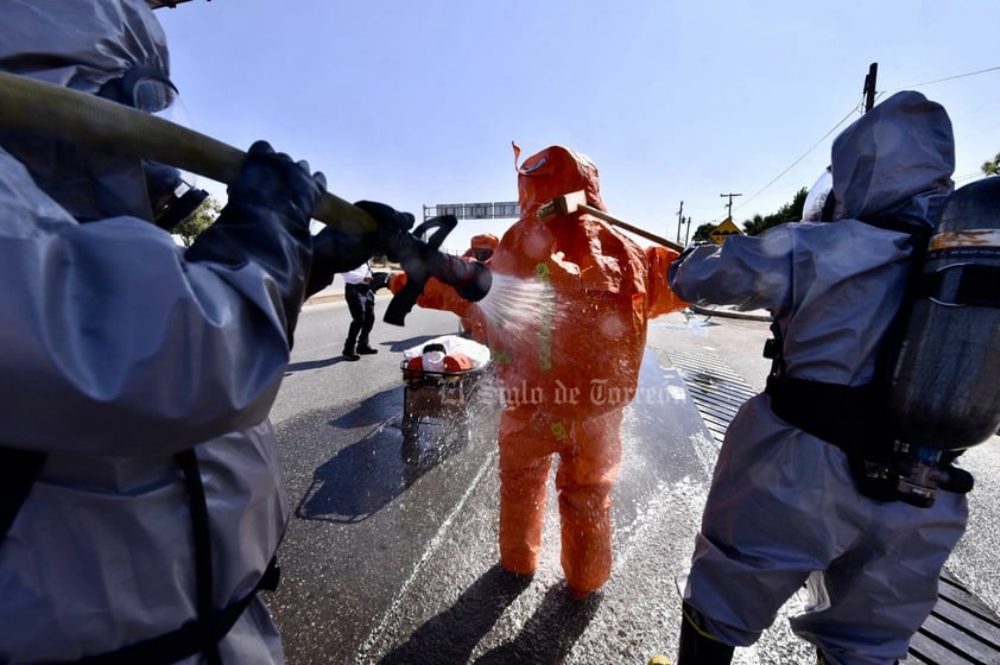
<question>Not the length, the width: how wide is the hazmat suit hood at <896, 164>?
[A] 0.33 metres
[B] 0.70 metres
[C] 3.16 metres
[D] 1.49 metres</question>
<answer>[A]</answer>
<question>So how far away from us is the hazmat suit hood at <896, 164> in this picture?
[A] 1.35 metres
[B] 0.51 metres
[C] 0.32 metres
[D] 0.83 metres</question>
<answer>[A]</answer>
